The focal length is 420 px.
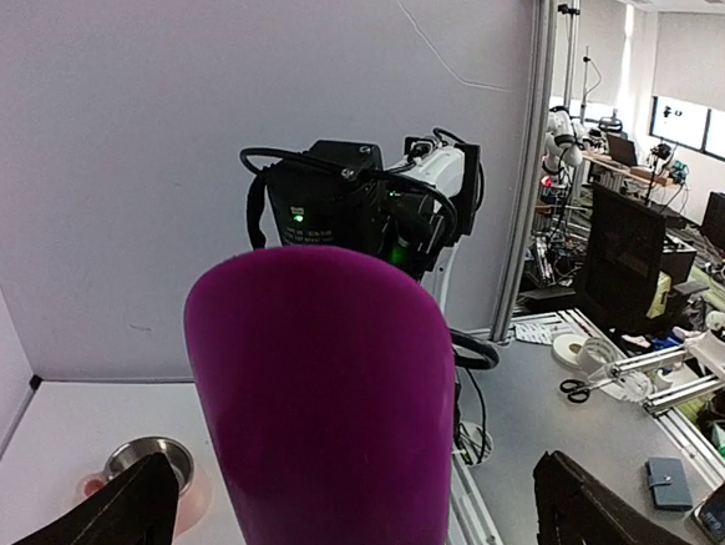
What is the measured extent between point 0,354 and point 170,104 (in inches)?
23.36

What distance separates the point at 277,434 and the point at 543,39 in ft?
2.576

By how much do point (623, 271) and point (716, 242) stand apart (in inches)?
115.72

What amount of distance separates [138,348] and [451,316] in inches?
25.55

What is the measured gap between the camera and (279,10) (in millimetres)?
557

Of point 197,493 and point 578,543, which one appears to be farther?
point 197,493

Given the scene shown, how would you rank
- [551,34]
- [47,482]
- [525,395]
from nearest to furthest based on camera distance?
[47,482] < [551,34] < [525,395]

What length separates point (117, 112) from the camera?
1.879ft

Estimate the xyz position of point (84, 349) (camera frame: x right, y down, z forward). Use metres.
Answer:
(-0.572, 0.161, 0.735)

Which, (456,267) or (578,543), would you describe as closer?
(578,543)

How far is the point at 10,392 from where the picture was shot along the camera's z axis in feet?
2.053

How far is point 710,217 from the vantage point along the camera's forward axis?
11.158 feet

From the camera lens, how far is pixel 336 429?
0.084 metres

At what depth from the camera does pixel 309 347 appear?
0.268 ft

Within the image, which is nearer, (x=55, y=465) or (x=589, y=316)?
(x=55, y=465)

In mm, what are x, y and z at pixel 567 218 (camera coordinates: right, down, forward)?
(1486, -384, 2819)

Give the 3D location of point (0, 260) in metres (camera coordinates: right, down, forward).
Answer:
(-0.708, -0.022, 0.619)

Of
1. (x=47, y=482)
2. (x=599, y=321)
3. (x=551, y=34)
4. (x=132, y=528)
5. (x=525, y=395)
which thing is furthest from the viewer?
(x=599, y=321)

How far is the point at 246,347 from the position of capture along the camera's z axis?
83mm

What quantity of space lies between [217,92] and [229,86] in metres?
0.022

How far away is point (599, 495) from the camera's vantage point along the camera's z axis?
70mm

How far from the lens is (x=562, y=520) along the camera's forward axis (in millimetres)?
81

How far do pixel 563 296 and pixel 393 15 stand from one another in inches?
76.84
